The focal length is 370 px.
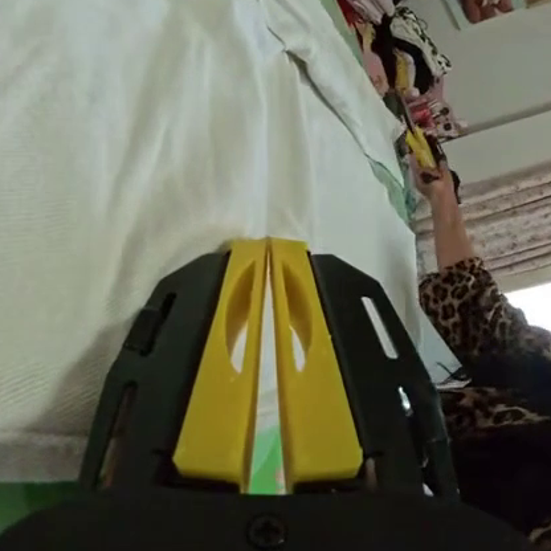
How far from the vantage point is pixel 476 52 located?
6.571ft

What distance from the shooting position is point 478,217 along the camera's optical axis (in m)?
2.15

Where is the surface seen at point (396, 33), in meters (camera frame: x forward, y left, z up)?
(1.668, -0.667, 1.262)

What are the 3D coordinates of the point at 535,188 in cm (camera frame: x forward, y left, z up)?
(193.0, -159.8, 49.5)

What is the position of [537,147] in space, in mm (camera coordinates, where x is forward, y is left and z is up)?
(1980, -1700, 780)

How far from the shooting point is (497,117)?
2087 millimetres

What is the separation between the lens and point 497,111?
6.808 ft

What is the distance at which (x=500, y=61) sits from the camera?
6.432 feet

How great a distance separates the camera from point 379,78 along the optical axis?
5.756 ft

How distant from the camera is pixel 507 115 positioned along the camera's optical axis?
2052 millimetres

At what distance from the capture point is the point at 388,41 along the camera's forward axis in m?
1.71

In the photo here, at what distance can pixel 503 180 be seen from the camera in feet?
6.95
